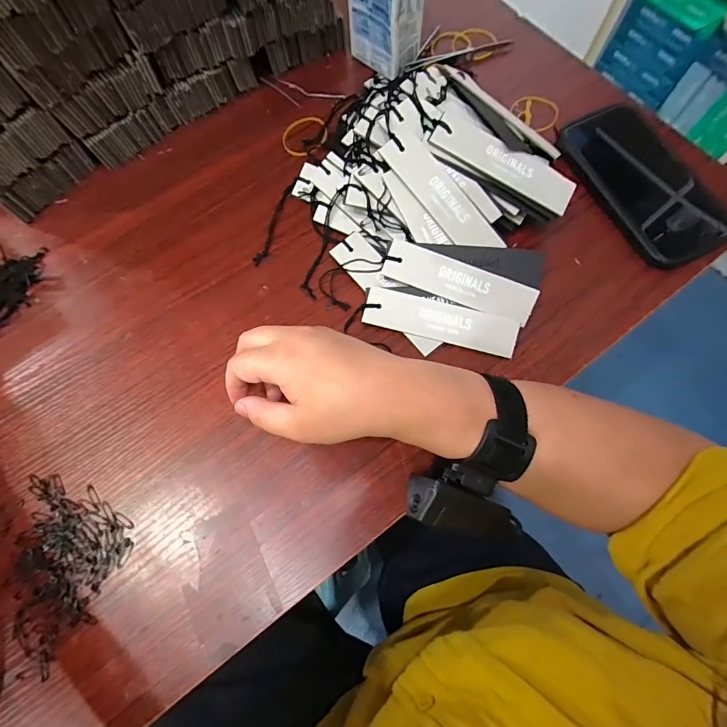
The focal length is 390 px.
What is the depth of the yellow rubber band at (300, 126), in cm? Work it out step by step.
Endpoints: (281, 137), (326, 137)
True size ≈ 4.6 cm
Apparent size = 326 - 281 = 45 px
Depth = focal length · true size / apparent size = 390 · 4.6 / 45 = 39.9 cm
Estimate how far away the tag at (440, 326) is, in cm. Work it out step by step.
Endpoints: (366, 304), (517, 340)
True size ≈ 12.9 cm
Apparent size = √((517 - 366)² + (340 - 304)²) = 155 px
Depth = focal length · true size / apparent size = 390 · 12.9 / 155 = 32.5 cm
